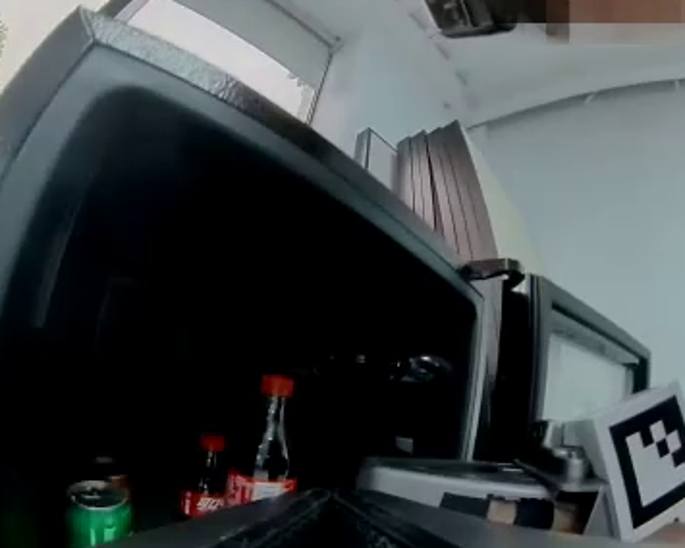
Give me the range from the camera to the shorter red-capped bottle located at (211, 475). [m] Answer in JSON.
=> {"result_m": 0.25}
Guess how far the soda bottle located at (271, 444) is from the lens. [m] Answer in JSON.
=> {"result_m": 0.20}
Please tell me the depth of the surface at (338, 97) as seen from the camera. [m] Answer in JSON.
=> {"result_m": 1.19}
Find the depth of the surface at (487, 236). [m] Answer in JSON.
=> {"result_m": 0.69}
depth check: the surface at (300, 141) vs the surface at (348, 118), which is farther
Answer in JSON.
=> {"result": "surface at (348, 118)"}
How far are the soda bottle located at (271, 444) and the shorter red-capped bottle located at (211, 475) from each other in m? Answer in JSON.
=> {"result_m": 0.12}
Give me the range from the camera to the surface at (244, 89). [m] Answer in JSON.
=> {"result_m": 0.13}
